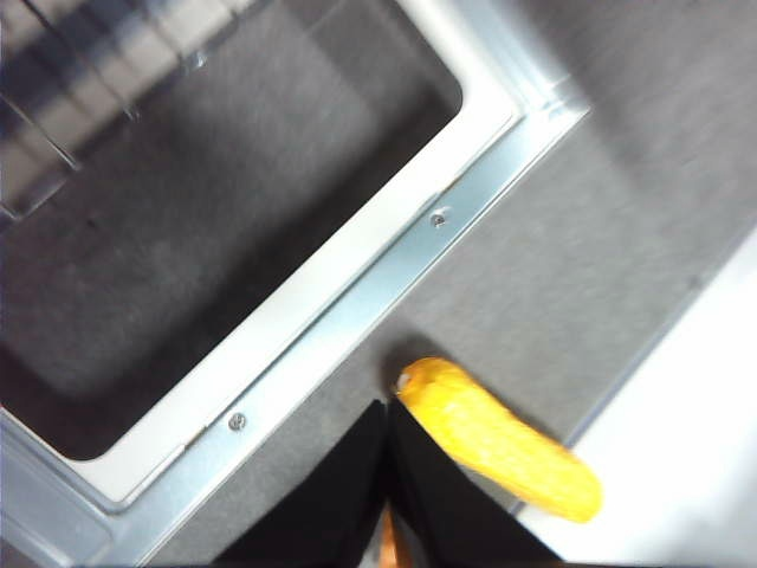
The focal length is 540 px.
**Question:** Right or left: which way to slide the gripper toward the corn @ <502, 437>? Reply in plain English.
**Answer:** I'd say right.

**Question:** How far does the TCP still need to travel forward to reach the level of the corn @ <502, 437>? Reply in plain English.
**Answer:** 11.5 cm.

**Question:** how much up/down does the arm need to go, in the gripper's own frame, to face the corn @ <502, 437> straight on
Reply in plain English.
**Answer:** Offset is 9.0 cm down.

